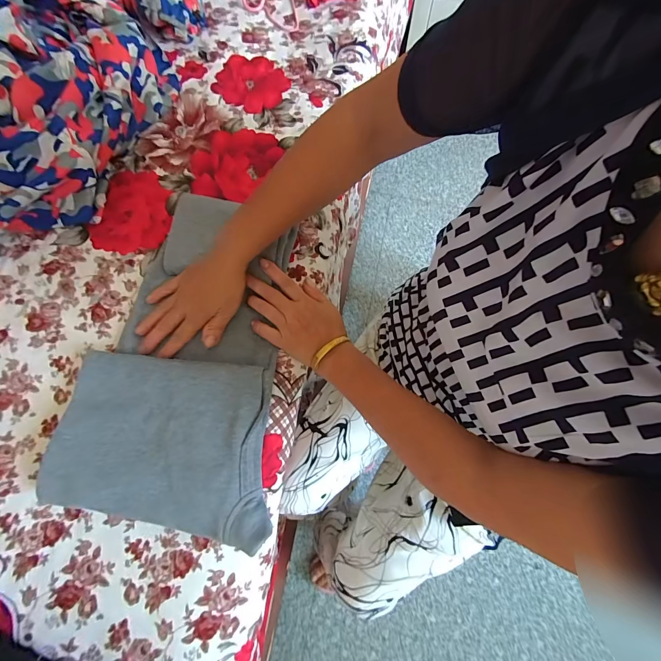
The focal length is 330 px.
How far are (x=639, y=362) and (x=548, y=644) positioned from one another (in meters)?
0.958

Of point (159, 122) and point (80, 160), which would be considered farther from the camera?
point (159, 122)

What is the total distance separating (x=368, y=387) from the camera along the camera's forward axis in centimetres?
35.7

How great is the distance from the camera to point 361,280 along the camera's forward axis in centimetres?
94.8

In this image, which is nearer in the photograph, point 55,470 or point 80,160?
point 55,470

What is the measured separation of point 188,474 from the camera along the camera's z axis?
354mm

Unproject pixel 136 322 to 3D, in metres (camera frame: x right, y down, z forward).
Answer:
(-0.242, -0.012, 0.427)

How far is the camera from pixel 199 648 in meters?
0.351

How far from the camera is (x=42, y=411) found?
41.1cm

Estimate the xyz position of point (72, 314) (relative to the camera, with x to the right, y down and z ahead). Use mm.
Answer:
(-325, -21, 436)

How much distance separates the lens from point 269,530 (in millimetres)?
342

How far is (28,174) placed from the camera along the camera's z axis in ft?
1.345

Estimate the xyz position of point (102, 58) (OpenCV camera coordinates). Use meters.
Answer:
(-0.292, -0.351, 0.428)

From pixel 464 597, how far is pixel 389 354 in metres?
0.708

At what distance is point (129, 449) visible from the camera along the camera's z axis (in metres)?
0.371

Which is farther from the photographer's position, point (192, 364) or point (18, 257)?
point (18, 257)

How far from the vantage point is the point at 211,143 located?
0.495 metres

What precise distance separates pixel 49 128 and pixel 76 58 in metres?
0.094

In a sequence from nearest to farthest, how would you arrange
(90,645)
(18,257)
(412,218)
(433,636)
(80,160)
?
(90,645) → (80,160) → (18,257) → (433,636) → (412,218)

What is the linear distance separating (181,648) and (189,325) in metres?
0.330

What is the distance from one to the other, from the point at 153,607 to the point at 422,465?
1.042ft

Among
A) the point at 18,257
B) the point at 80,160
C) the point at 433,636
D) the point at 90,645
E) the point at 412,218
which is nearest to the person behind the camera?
the point at 90,645

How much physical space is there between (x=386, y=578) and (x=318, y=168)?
0.475 m
